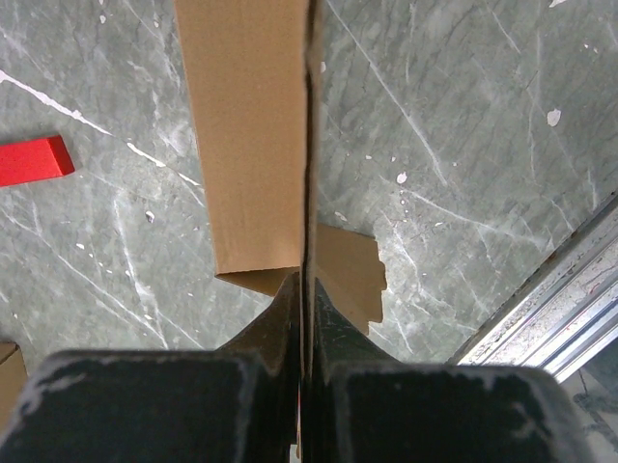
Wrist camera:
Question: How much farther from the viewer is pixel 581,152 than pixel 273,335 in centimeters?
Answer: 17.2

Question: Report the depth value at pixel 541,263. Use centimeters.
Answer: 29.4

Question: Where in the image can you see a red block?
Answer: 34,159

